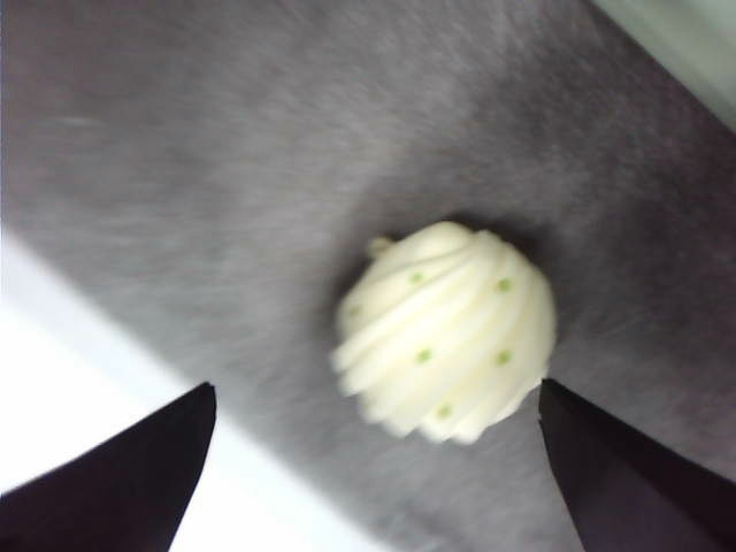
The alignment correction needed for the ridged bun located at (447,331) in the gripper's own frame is 1.6 centimetres right and 1.6 centimetres up.
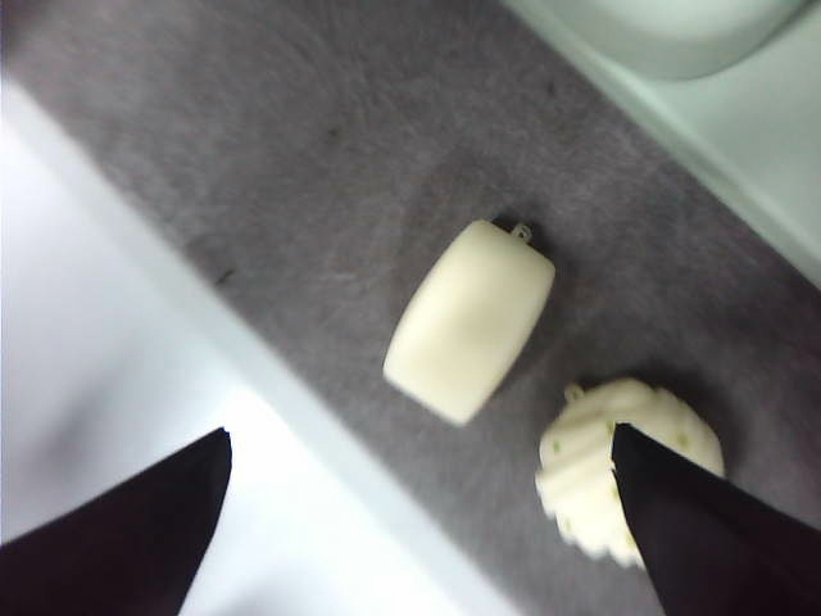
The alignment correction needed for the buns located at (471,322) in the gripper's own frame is 1.4 centimetres right and 0.5 centimetres up.
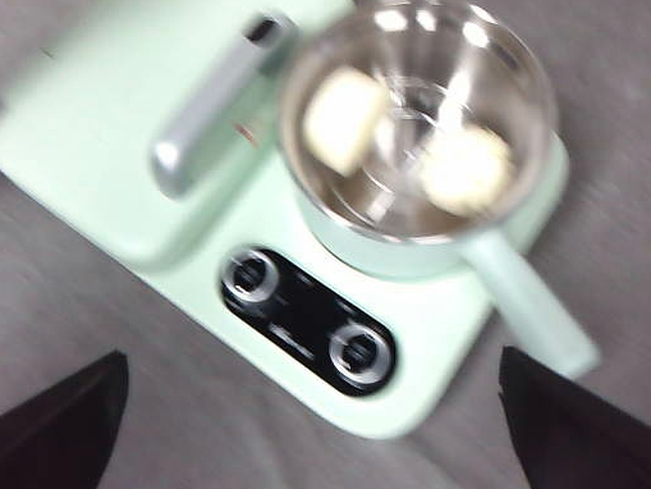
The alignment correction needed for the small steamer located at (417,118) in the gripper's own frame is 6.7 centimetres right and 0.4 centimetres up.
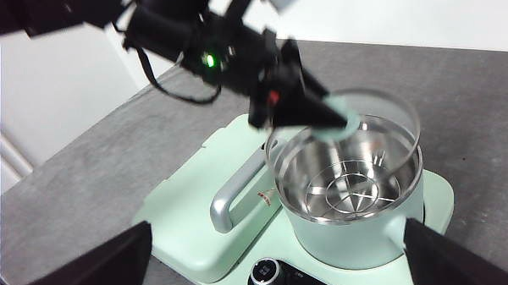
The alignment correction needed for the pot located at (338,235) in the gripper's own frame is 5.7 centimetres right and 14.3 centimetres down.
